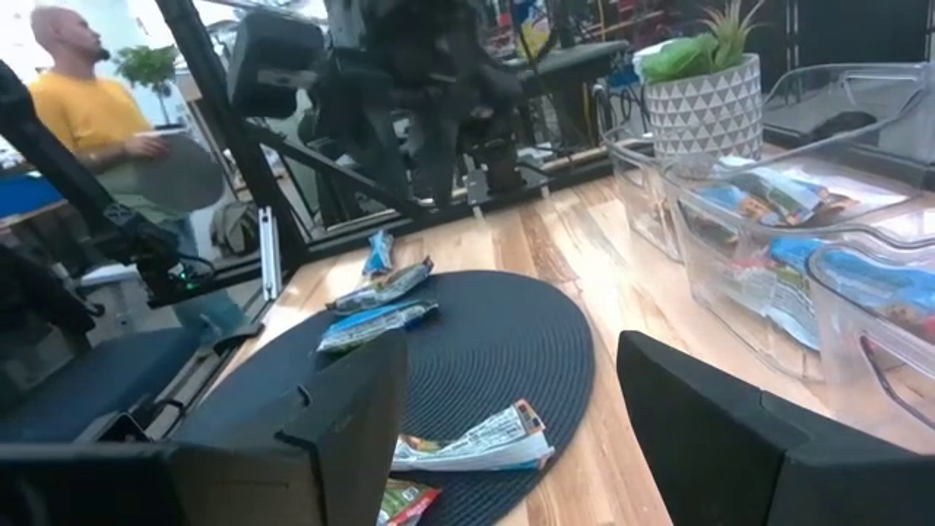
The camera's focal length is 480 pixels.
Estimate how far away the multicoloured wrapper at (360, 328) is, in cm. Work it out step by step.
True span ≈ 12.2 cm
Edge pixels: (318, 345), (431, 301)
Span in the image = √((431 − 318)² + (345 − 301)²) = 121 px
Distance from the camera = focal length × true span / span in the image = 480 × 12.2 / 121 = 48.4 cm
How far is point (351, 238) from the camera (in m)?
0.78
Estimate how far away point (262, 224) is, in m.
0.72
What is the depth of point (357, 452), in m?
0.07
